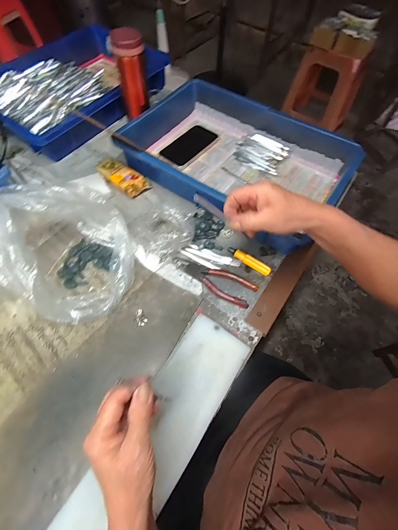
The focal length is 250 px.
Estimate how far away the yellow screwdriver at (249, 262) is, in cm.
44.7
